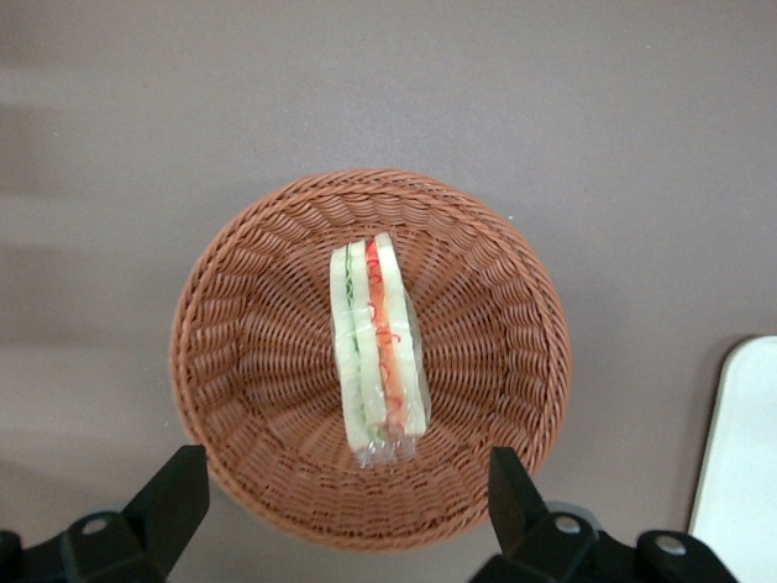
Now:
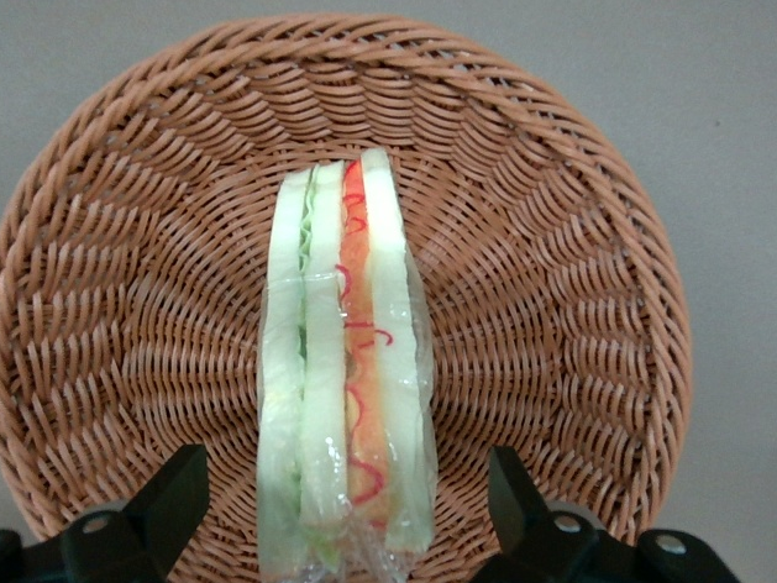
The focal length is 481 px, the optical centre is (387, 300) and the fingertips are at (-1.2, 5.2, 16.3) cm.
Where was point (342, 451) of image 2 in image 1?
[382, 391]
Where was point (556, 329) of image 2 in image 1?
[500, 323]
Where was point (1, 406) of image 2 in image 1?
[185, 394]
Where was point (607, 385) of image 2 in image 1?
[529, 354]
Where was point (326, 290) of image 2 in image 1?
[364, 317]
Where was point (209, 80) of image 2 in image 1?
[290, 208]
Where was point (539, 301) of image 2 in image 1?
[487, 308]
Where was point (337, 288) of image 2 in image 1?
[370, 315]
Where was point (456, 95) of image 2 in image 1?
[423, 204]
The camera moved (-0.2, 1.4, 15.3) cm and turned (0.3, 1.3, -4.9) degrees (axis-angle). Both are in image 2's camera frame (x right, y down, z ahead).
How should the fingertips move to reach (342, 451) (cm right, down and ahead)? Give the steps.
Same point in image 1: (382, 391)
Lens distortion: small
Without the rotation = (382, 391) rotated by (-0.3, -1.3, 4.9) degrees = (363, 392)
Parallax in y = 392 - 451 = -59 px
Pixels from centre = 392 - 300 = 92 px
Depth = (focal length · move down - pixels from centre · move ahead) / parallax = (481 · 1.4 - 92 · 15.3) / (-59) = (673.4 - 1407.6) / (-59) = -734.2 / (-59) = 12.4 cm
Right of the camera = (x - centre x) · depth / focal length = (342 - 387) · 12.4 / 481 = -1.2 cm
Down from the camera = (y - centre y) · depth / focal length = (451 - 300) · 12.4 / 481 = 3.9 cm
Offset = (right, down, depth) - fingertips = (-1.2, 3.9, 12.4) - (-1.2, 5.2, 16.3) = (0.0, -1.3, -3.9) cm
Is that point where the fingertips would close? no
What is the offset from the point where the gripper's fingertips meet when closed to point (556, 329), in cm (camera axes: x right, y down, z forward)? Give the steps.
Same point in image 1: (500, 323)
Lens distortion: small
Without the rotation = (500, 323) rotated by (-0.3, -1.3, 4.9) degrees = (486, 334)
Parallax in x = 486 - 556 = -70 px
Pixels from centre = 486 - 387 = 99 px
Depth = (focal length · move right - pixels from centre · move ahead) / parallax = (481 · (-0.2) - 99 · 15.3) / (-70) = (-96.2 - 1514.7) / (-70) = -1610.9 / (-70) = 23.0 cm
Right of the camera = (x - centre x) · depth / focal length = (556 - 387) · 23.0 / 481 = 8.1 cm
Down from the camera = (y - centre y) · depth / focal length = (329 - 300) · 23.0 / 481 = 1.4 cm
Offset = (right, down, depth) - fingertips = (8.1, 1.4, 23.0) - (-1.2, 5.2, 16.3) = (9.3, -3.8, 6.7) cm
Is that point where the fingertips would close? no
